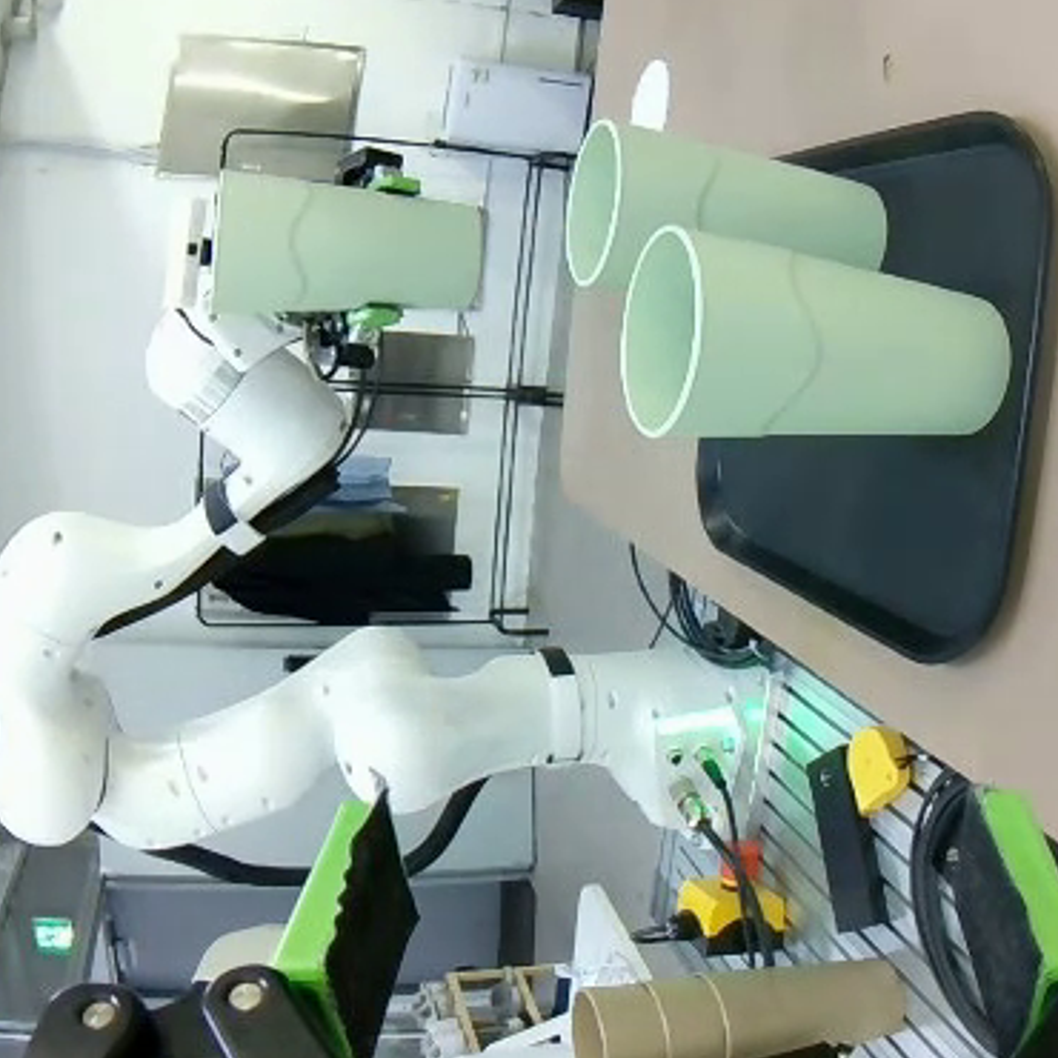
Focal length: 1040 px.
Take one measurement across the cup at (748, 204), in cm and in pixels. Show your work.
Actual size: about 16.8 cm
Edge pixels: (570, 204), (882, 204)
Size in the image = 882 - 570 = 312 px
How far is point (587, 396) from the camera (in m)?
1.050
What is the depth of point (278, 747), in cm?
87.7
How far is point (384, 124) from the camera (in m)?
3.971
